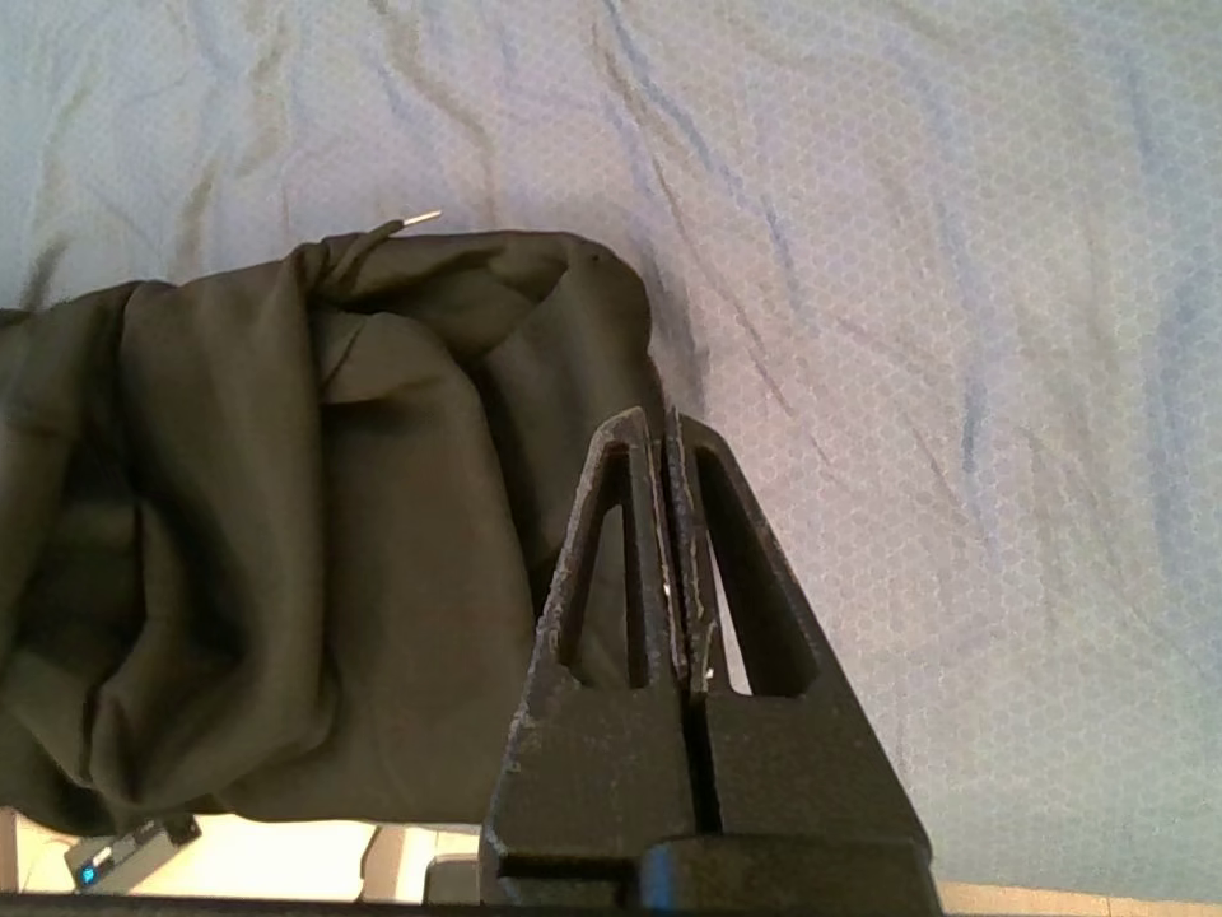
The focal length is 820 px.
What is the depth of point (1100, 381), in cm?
32.0
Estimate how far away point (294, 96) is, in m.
0.447
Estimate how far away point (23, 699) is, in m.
0.365
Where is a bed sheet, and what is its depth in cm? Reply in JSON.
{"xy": [1003, 224], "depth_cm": 33.4}
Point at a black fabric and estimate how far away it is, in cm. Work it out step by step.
Location: (166, 511)
Edges: (203, 279), (221, 809)
Size in pixels = sqrt((221 - 203)^2 + (809 - 279)^2) = 530 px
True size ≈ 26.0 cm
Depth = focal length * true size / size in pixels = 820 * 26.0 / 530 = 40.2 cm
